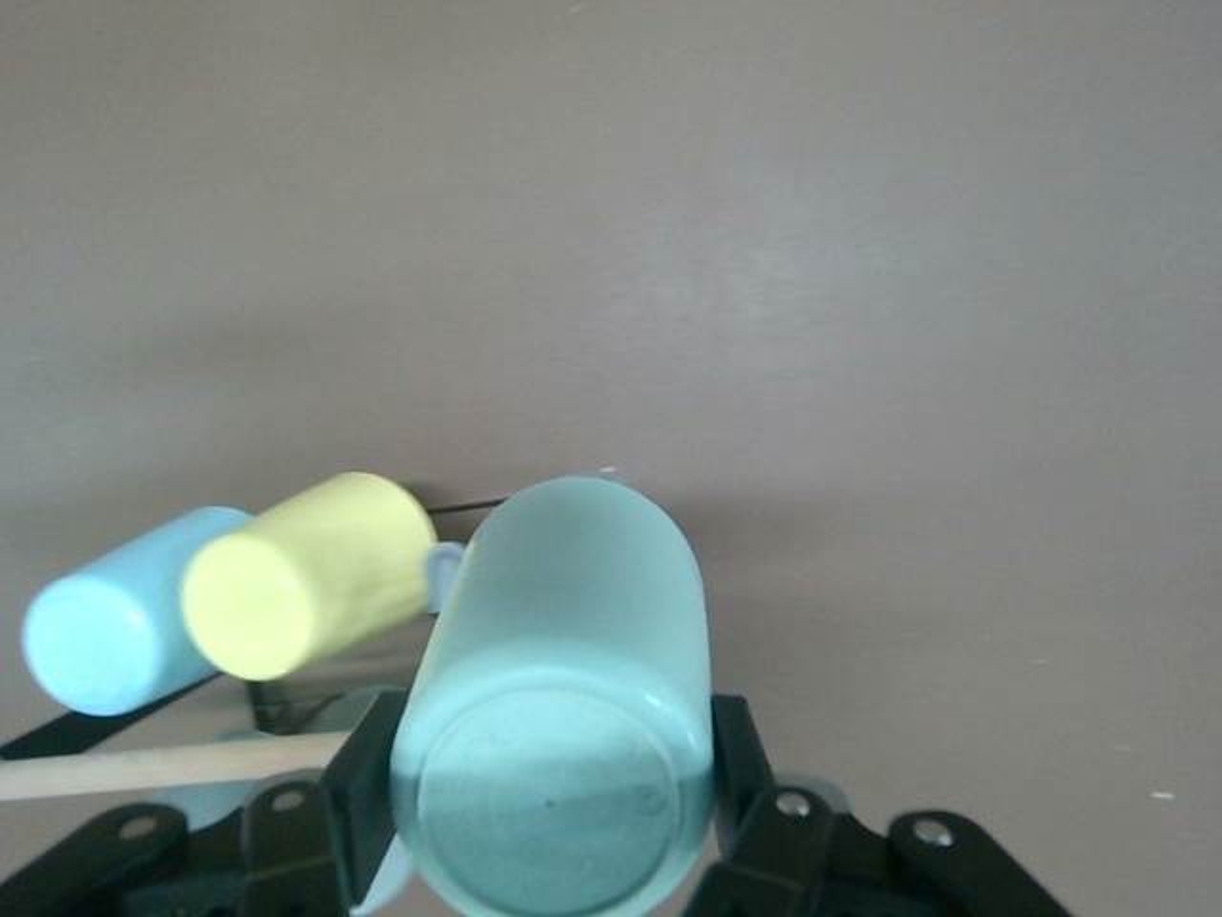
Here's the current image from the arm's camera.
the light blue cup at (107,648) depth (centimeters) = 27.6
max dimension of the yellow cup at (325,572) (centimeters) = 10.8
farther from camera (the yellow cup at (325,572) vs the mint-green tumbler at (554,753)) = yellow cup
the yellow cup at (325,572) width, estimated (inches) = 2.5
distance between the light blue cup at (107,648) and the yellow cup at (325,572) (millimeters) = 86
